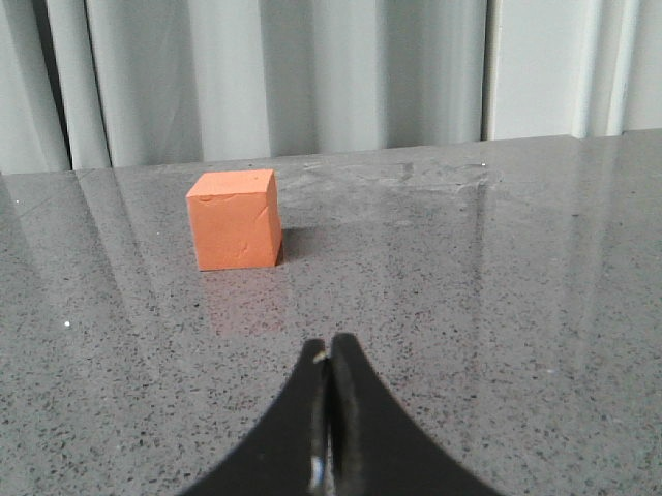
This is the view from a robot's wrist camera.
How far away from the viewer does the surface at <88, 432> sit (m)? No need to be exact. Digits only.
0.24

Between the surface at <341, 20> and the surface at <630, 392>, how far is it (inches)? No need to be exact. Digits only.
22

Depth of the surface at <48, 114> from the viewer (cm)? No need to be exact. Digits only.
70

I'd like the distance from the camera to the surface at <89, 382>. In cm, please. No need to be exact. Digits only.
28

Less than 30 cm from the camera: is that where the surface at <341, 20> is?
no

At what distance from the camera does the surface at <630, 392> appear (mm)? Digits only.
242

